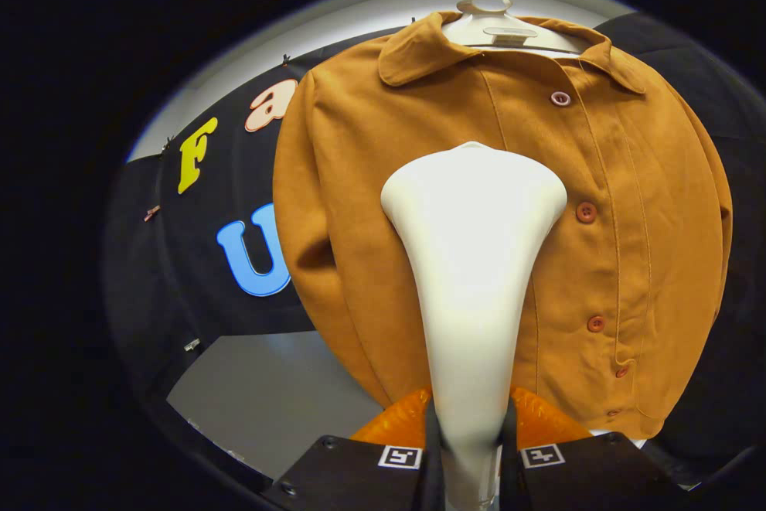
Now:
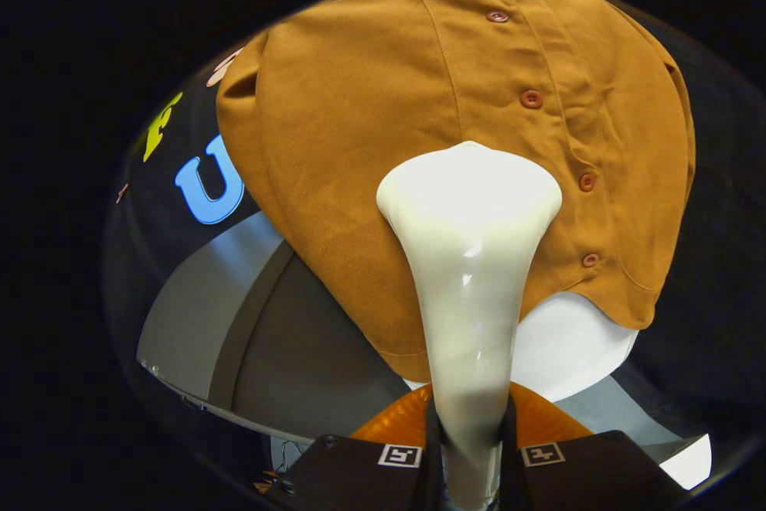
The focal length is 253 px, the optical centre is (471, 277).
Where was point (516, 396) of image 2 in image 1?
on the gripper
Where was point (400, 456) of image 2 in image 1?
on the gripper
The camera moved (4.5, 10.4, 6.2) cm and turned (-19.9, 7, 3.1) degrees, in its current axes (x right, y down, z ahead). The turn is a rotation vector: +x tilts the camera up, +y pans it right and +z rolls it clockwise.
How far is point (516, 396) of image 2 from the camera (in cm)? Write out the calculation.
In image 1: it moves with the camera, so can't triangulate
Depth by eye ≈ 11.8 cm
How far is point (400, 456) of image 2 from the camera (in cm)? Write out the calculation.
In image 1: it moves with the camera, so can't triangulate
Depth by eye ≈ 6.2 cm
